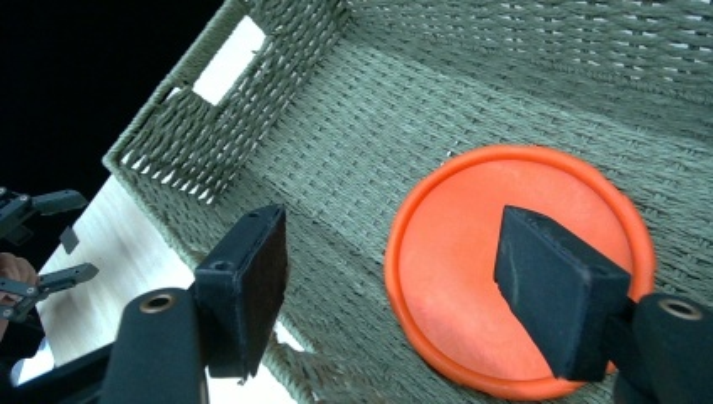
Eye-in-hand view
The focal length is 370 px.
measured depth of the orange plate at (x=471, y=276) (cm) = 22.6
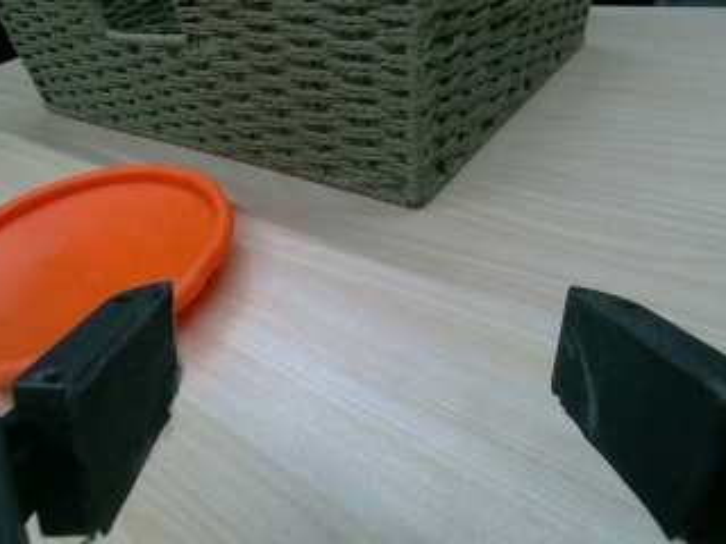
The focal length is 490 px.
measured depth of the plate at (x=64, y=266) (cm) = 23.4
